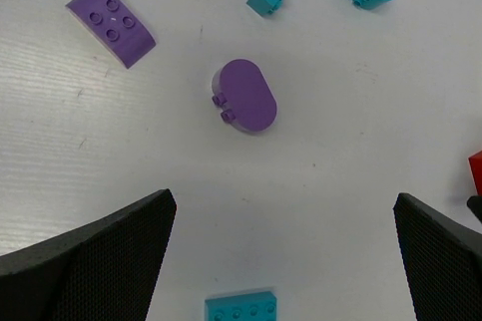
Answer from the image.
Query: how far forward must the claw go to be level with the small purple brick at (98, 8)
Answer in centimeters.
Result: ~18cm
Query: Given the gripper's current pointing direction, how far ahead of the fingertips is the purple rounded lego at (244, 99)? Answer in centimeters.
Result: ~16cm
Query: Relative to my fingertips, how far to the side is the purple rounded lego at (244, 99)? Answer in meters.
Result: left 0.04m
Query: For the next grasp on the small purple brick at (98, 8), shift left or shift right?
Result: left
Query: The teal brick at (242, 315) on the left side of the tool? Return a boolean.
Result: true
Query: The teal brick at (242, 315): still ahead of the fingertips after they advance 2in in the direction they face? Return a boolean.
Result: false
